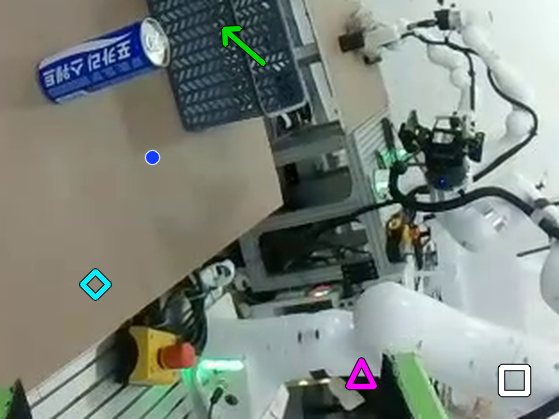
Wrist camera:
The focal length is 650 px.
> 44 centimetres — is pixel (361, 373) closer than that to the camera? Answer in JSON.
{"estimate": false}
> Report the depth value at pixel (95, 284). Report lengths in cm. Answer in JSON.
{"estimate_cm": 65.5}
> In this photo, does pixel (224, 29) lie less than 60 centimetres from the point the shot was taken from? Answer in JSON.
{"estimate": false}
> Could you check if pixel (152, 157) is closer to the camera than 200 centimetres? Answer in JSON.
{"estimate": true}
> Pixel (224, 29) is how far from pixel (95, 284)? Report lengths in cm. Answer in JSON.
{"estimate_cm": 37.8}
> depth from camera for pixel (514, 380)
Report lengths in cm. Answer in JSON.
{"estimate_cm": 86.8}
